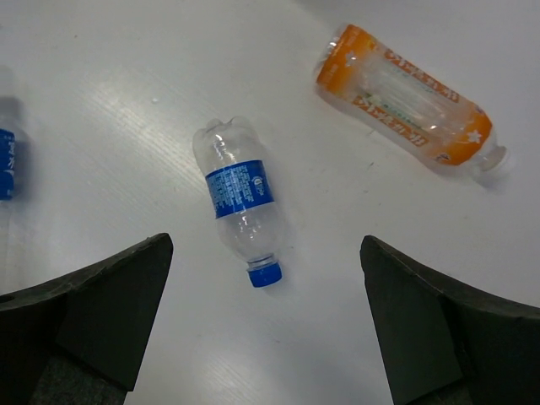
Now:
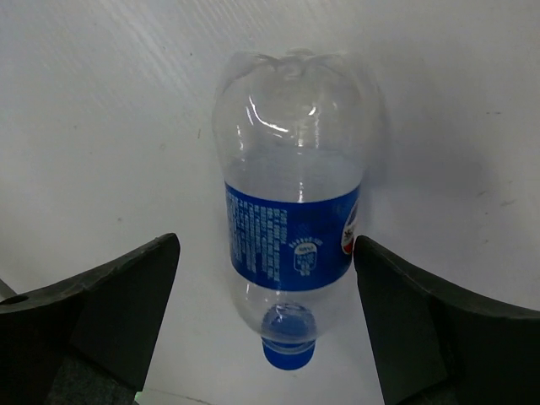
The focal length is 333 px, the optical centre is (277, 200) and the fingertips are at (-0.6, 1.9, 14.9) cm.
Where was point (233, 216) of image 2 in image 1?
[218, 191]
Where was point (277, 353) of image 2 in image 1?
[258, 271]
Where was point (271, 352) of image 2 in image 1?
[255, 273]
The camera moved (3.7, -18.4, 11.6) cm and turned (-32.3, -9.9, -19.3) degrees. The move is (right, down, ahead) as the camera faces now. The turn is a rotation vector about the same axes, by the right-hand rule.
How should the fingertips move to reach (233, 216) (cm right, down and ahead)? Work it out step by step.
Same point in image 1: (218, 191)
Lens distortion: small
Without the rotation = (218, 191) rotated by (32.3, 9.9, 19.3) degrees = (314, -32)
Disparity in y = -32 − 216 = -248 px
Pixels from centre = -32 − 200 = -232 px
Depth = (focal length × move down − pixels from centre × move ahead) / disparity = (333 × (-18.4) − (-232) × 11.6) / (-248) = (-6127.2 − (-2691.2)) / (-248) = -3436 / (-248) = 13.9 cm
Right of the camera = (x − centre x) × depth / focal length = (233 − 277) × 13.9 / 333 = -1.8 cm
Down from the camera = (y − centre y) × depth / focal length = (216 − 200) × 13.9 / 333 = 0.7 cm
Offset = (right, down, depth) − fingertips = (-1.8, 0.7, 13.9) − (-0.6, 1.9, 14.9) = (-1.2, -1.2, -1.0) cm
Would closing now pinch that exact spot? maybe
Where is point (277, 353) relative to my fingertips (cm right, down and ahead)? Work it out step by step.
Same point in image 1: (258, 271)
Lens distortion: small
Without the rotation = (258, 271) rotated by (32.3, 9.9, 19.3) degrees = (326, 80)
Disparity in y = 80 − 353 = -273 px
Pixels from centre = 80 − 200 = -120 px
Depth = (focal length × move down − pixels from centre × move ahead) / disparity = (333 × (-18.4) − (-120) × 11.6) / (-273) = (-6127.2 − (-1392)) / (-273) = -4735.2 / (-273) = 17.3 cm
Right of the camera = (x − centre x) × depth / focal length = (277 − 277) × 17.3 / 333 = 0.0 cm
Down from the camera = (y − centre y) × depth / focal length = (353 − 200) × 17.3 / 333 = 7.9 cm
Offset = (right, down, depth) − fingertips = (0.0, 7.9, 17.3) − (-0.6, 1.9, 14.9) = (0.6, 6.0, 2.4) cm
Would closing now pinch that exact spot? no
